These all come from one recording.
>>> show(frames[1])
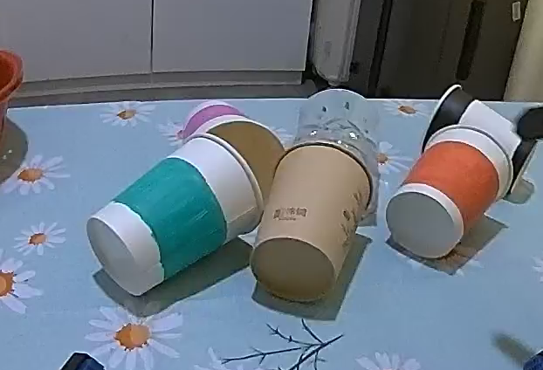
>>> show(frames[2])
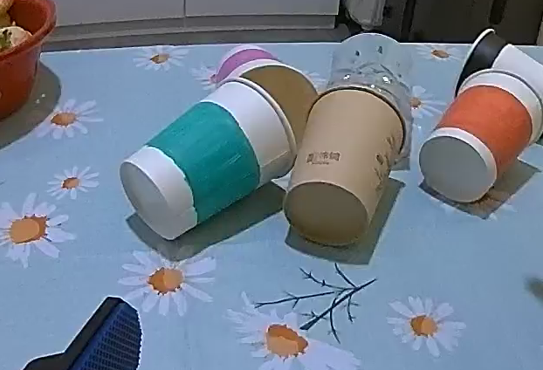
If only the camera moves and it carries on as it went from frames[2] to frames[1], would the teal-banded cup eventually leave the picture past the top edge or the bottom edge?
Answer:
the bottom edge
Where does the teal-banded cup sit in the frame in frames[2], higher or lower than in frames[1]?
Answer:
higher
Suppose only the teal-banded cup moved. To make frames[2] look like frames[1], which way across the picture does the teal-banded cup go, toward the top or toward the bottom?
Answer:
toward the bottom
